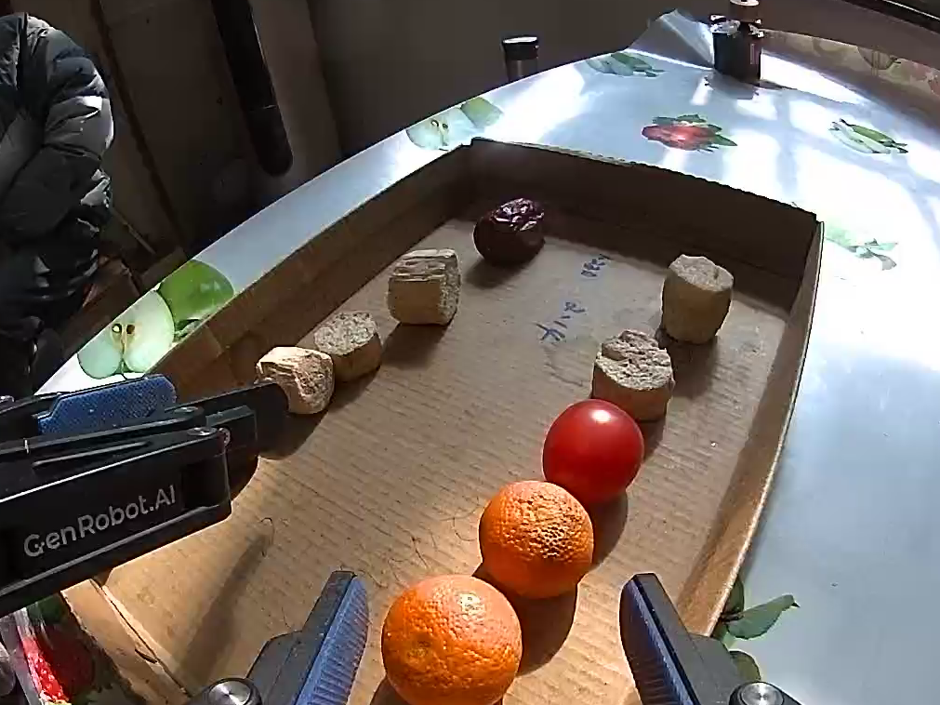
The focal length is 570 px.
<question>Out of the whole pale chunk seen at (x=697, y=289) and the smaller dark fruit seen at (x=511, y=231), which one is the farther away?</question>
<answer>smaller dark fruit</answer>
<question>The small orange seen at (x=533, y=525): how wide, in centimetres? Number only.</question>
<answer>2.9</answer>
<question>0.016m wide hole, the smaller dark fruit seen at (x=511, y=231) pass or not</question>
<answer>no</answer>
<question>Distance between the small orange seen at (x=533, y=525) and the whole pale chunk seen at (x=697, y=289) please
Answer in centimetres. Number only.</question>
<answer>11.4</answer>
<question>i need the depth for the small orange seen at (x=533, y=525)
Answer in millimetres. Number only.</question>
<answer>142</answer>
